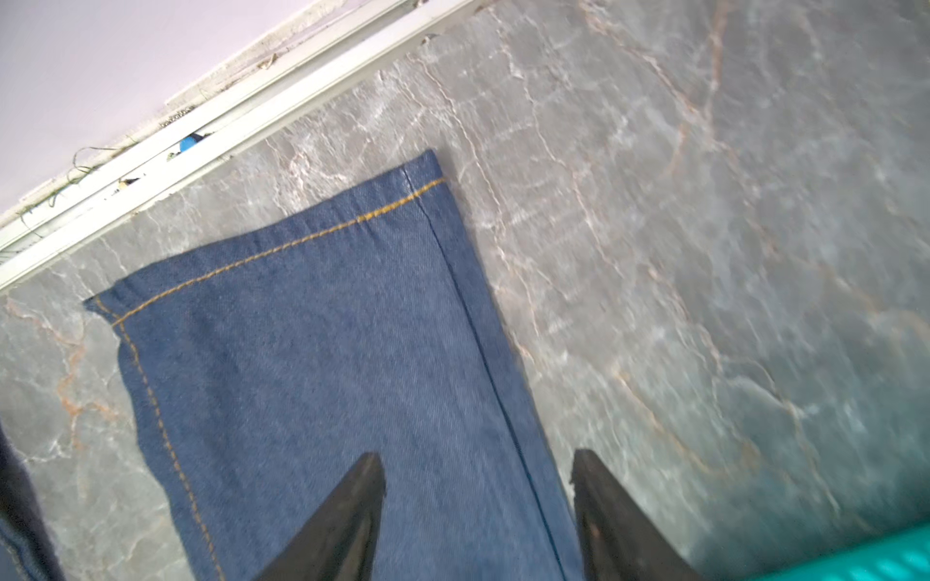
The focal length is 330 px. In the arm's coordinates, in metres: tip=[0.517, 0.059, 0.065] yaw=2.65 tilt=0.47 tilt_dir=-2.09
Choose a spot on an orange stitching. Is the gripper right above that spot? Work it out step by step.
Orange stitching: pixel (382, 210)
Where the gripper would land: (464, 409)
Offset right in the picture ≈ -0.036 m
Offset up in the picture ≈ 0.083 m
Picture right, in the arm's axes = (cos(yaw), sin(yaw)) = (cos(2.65), sin(2.65)) = (-0.882, 0.472)
Picture up, in the arm's axes = (-sin(yaw), cos(yaw)) = (-0.472, -0.882)
Move = offset right × picture right + offset up × picture up = -0.036 × (-0.882, 0.472) + 0.083 × (-0.472, -0.882) = (-0.007, -0.090) m
Goal = tip + move = (0.517, 0.059) + (-0.007, -0.090) = (0.510, -0.031) m
Length of the move = √((-0.007)² + (-0.090)²) = 0.090 m
Lined up (within 0.02 m)? 0.090 ≥ 0.02, so no
